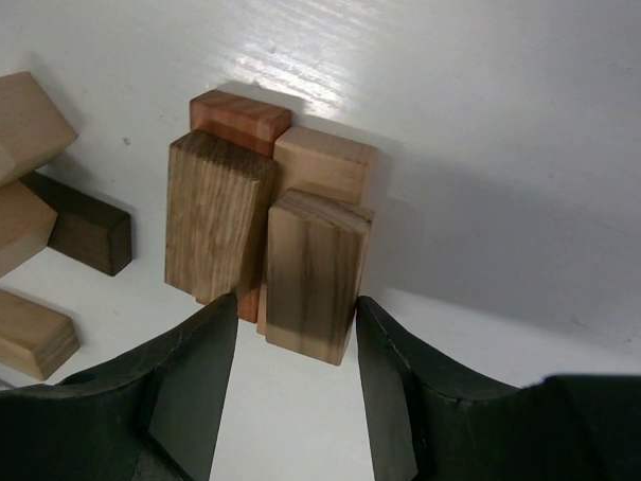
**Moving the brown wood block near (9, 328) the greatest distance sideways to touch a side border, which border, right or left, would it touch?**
right

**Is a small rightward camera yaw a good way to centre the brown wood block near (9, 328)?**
no

